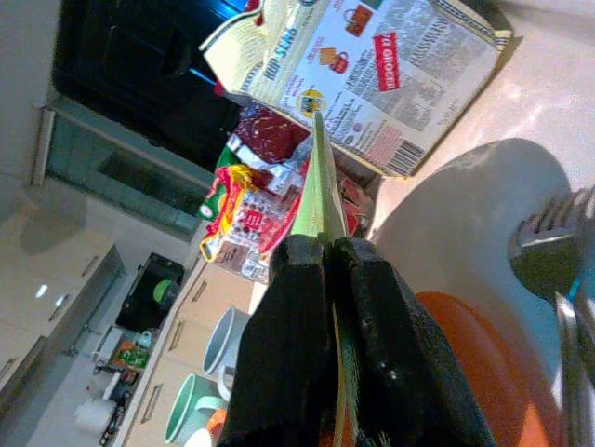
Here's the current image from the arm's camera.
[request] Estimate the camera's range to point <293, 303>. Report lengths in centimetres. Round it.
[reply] 7
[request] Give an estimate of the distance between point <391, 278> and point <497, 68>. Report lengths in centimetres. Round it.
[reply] 30
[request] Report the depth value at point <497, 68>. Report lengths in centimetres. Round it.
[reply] 30
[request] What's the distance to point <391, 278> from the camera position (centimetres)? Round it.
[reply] 7
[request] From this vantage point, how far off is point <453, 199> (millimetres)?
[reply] 283
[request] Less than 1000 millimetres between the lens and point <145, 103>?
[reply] Yes
